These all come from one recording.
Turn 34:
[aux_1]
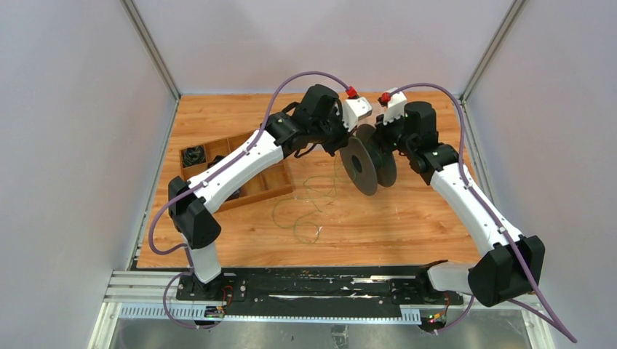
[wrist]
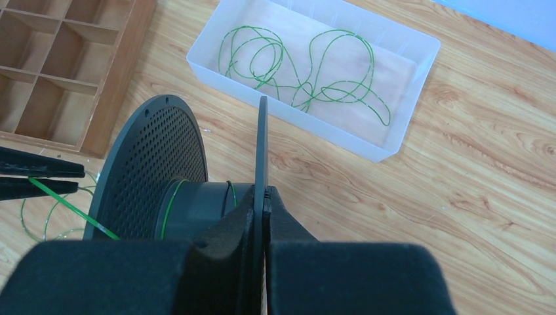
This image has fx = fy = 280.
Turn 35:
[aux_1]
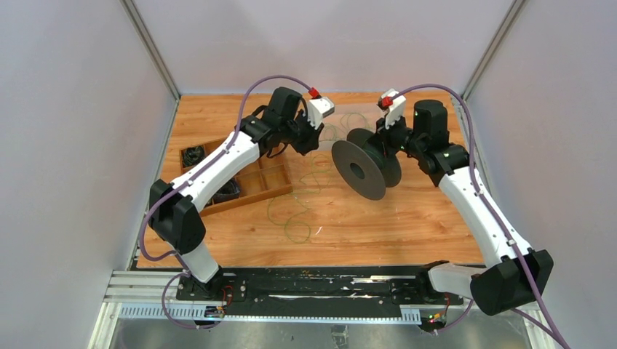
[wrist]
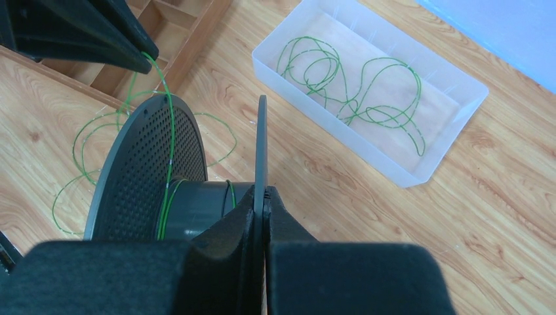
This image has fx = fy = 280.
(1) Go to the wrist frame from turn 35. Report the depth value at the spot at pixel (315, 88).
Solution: The depth of the spot at pixel (315, 88) is 43.4cm.
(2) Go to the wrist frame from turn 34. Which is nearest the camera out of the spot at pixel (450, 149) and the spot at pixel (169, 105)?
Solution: Of the two, the spot at pixel (450, 149) and the spot at pixel (169, 105), the one nearest the camera is the spot at pixel (169, 105).
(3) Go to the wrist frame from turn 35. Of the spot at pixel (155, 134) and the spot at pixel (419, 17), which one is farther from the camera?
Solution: Between the spot at pixel (419, 17) and the spot at pixel (155, 134), the more distant from the lens is the spot at pixel (419, 17).
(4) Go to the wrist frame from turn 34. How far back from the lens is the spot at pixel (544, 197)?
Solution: Along the camera's viewing axis, the spot at pixel (544, 197) is 37.6cm out.
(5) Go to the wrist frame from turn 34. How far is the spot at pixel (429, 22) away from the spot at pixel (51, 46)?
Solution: The segment joining the spot at pixel (429, 22) and the spot at pixel (51, 46) has a length of 54.7cm.
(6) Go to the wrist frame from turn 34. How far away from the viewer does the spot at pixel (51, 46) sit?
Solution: The picture puts the spot at pixel (51, 46) at a depth of 37.5cm.
